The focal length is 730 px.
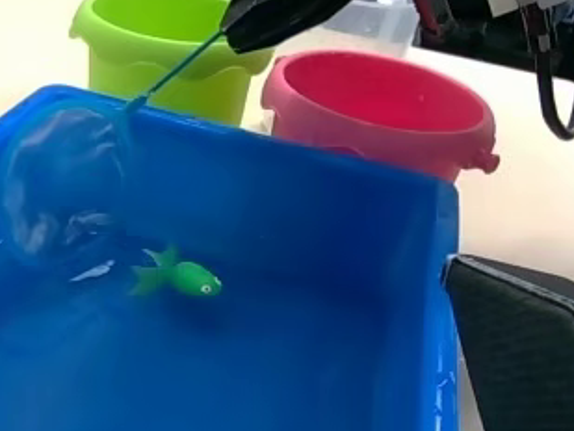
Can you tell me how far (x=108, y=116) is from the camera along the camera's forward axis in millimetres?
310

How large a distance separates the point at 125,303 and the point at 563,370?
0.250 m

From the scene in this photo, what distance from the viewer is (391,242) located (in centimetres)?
31.7

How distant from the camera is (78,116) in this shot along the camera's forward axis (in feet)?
1.009

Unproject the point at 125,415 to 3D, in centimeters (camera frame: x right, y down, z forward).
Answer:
(-5.8, 7.2, 25.3)

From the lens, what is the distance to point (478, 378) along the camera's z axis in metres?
0.098

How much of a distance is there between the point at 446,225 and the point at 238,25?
0.131m

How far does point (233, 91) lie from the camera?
1.190 feet

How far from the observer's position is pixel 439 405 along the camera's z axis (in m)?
0.192

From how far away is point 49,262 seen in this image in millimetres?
313

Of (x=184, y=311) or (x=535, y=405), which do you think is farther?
(x=184, y=311)

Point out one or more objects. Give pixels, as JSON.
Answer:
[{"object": "lime green bucket", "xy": [160, 41]}]

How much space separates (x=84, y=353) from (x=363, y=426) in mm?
110

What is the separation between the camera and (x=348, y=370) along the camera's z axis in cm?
30.0

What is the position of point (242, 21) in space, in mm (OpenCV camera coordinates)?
(-21, -87, 329)

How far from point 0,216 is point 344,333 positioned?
154mm
